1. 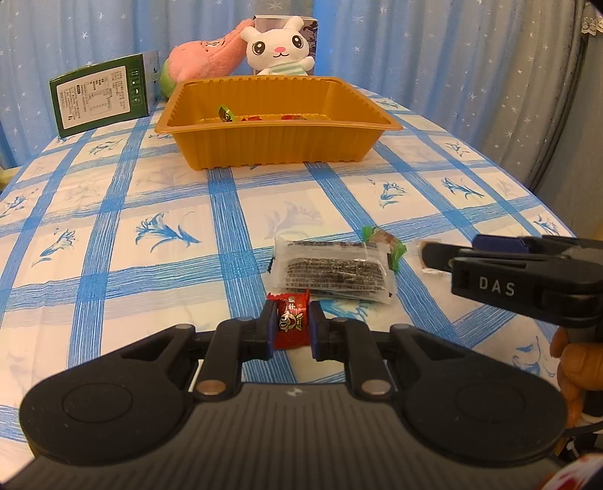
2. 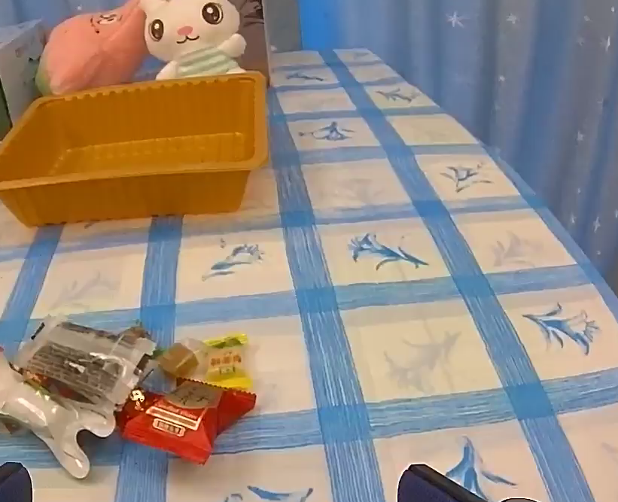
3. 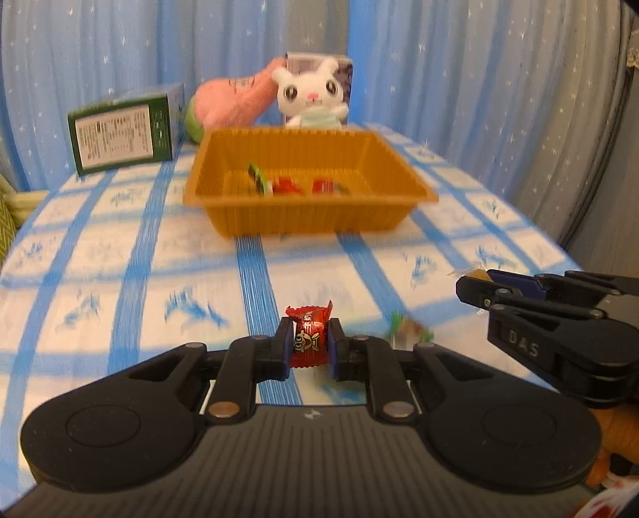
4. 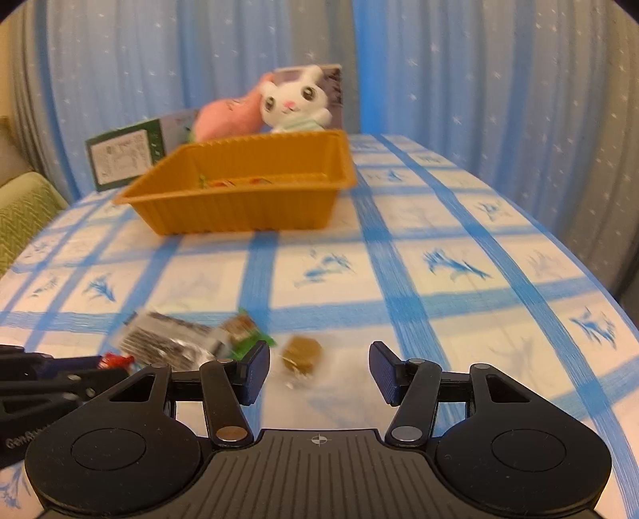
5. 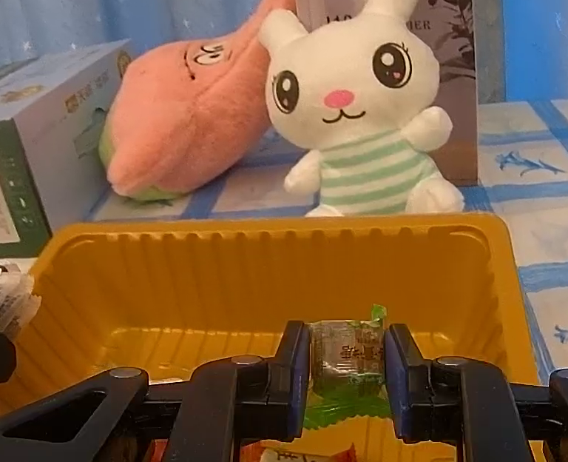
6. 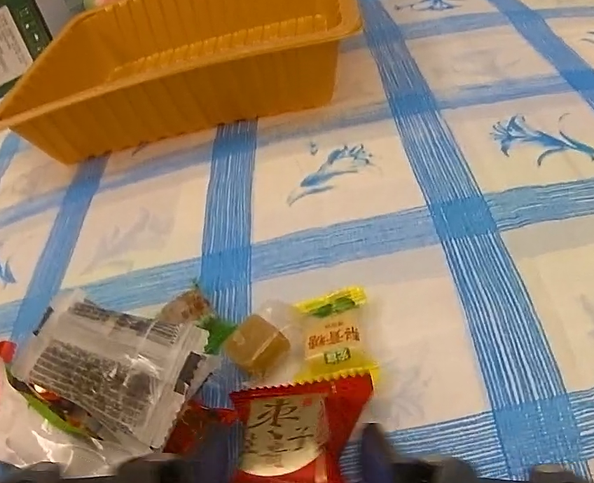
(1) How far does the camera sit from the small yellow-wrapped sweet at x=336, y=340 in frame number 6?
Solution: 19.7cm from the camera.
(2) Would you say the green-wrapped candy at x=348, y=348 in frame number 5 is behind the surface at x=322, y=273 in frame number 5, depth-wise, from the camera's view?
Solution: no
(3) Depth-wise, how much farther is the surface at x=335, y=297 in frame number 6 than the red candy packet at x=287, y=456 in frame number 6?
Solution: Roughly 8.6cm farther from the camera.
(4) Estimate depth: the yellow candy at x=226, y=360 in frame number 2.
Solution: I'd say 34.9cm.
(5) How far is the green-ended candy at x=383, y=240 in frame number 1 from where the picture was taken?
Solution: Depth: 21.8cm.
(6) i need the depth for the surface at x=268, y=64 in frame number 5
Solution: I'd estimate 40.3cm.
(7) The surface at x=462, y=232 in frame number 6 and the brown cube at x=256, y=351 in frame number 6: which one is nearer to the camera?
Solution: The brown cube at x=256, y=351 in frame number 6 is closer to the camera.
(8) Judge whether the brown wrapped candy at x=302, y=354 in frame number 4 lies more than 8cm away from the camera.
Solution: yes
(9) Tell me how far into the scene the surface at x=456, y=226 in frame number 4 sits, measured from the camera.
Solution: 32.2cm or so.
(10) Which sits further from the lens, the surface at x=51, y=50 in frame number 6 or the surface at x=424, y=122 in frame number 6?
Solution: the surface at x=51, y=50 in frame number 6
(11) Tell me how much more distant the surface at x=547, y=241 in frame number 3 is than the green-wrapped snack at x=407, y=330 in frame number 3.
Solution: 15.7cm.
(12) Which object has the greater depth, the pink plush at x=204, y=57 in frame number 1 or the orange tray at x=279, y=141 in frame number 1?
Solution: I'd go with the pink plush.
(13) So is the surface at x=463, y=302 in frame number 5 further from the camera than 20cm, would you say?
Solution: yes
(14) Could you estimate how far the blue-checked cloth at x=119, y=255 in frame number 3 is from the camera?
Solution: 29.0cm or so.
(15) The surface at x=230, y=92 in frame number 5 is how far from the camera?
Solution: Looks like 46.1cm.
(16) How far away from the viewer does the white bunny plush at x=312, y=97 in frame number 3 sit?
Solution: Approximately 48.8cm.
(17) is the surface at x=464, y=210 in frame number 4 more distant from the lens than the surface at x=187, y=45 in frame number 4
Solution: no
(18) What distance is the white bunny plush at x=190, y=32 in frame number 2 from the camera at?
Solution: Approximately 66.6cm.
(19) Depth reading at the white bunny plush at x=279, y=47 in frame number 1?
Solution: Depth: 44.6cm.
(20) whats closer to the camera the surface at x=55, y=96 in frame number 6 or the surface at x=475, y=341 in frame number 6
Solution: The surface at x=475, y=341 in frame number 6, it seems.
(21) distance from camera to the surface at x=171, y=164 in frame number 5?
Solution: It's 44.6cm away.
